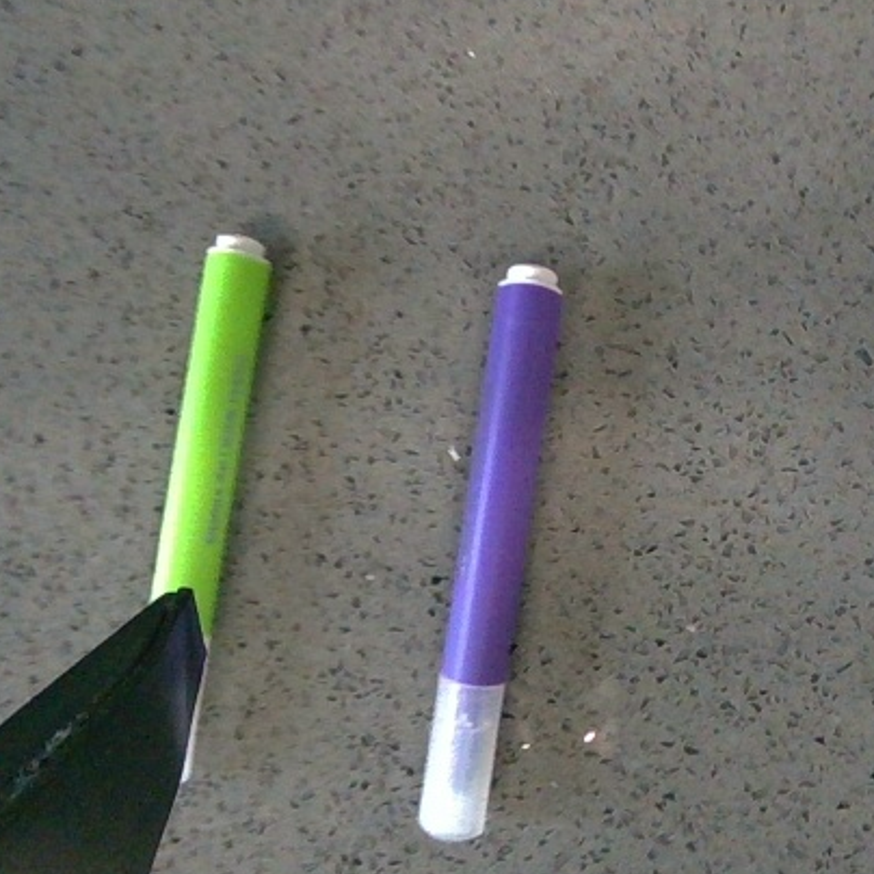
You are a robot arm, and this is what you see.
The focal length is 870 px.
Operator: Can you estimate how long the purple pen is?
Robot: roughly 13.1 cm
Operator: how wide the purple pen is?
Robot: roughly 1.4 cm
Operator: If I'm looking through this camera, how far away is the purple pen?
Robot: roughly 19.1 cm
